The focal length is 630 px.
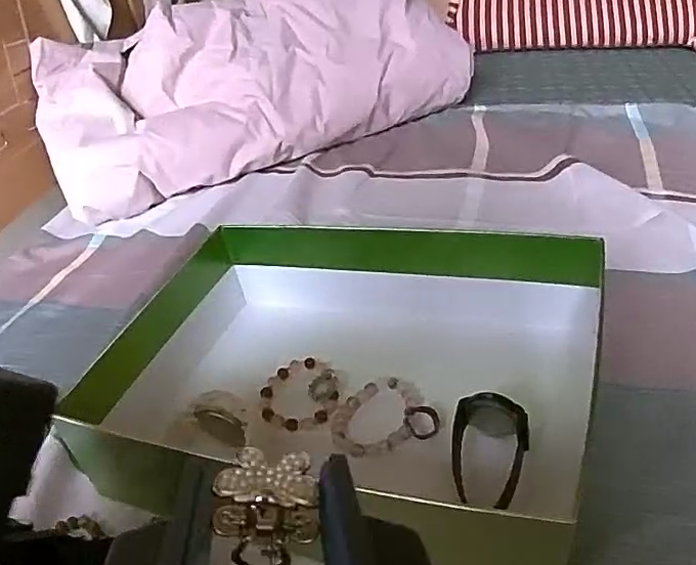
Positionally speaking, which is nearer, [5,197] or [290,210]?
[290,210]

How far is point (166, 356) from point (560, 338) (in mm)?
262

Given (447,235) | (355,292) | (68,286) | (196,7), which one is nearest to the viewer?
(447,235)

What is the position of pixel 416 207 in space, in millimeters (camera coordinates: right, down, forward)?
(65, -71, 595)

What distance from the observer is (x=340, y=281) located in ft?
1.47

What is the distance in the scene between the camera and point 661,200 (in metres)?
0.53

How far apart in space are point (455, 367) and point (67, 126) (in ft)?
1.82

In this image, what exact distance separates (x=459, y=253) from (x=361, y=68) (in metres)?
0.40

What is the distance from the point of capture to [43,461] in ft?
1.21

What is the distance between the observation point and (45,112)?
0.70 m

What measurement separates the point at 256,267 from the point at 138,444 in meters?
0.20

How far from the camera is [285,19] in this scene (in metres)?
0.76

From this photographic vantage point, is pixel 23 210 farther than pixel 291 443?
Yes

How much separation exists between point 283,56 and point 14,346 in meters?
0.45

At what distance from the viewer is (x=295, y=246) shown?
1.474 ft

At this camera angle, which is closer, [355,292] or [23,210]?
[355,292]

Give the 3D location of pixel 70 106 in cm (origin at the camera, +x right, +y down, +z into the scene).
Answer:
(-33.4, -22.0, 69.7)

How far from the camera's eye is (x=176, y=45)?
2.391ft

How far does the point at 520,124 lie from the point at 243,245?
0.41 metres

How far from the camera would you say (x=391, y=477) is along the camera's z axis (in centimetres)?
33.2

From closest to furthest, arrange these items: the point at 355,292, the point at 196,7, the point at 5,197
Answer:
1. the point at 355,292
2. the point at 5,197
3. the point at 196,7

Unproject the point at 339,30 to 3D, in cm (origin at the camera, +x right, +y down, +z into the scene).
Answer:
(-0.5, -31.4, 74.4)

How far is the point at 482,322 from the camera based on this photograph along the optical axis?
1.366ft
